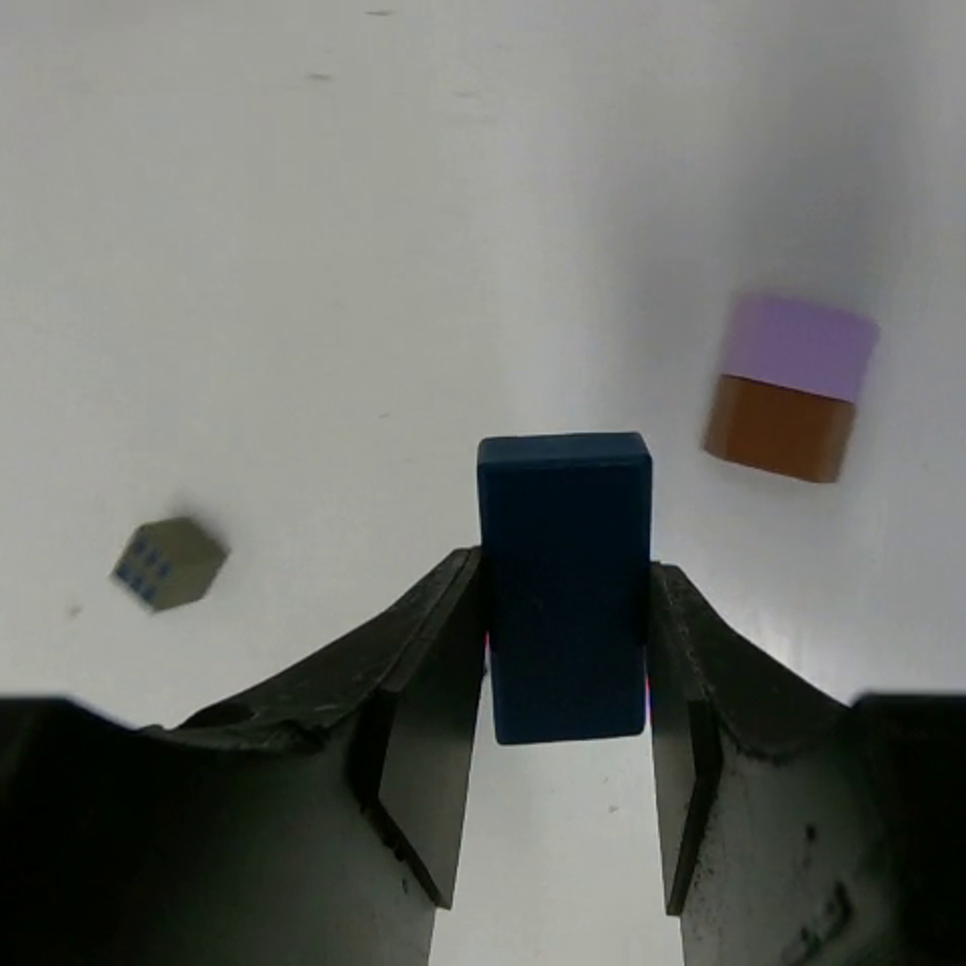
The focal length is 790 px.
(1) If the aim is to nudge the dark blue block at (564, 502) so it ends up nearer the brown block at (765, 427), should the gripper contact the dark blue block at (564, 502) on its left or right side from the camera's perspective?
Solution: Left
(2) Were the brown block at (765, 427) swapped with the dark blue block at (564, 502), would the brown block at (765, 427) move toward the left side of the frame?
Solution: Yes
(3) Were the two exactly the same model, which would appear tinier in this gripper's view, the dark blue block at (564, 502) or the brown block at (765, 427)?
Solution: The brown block
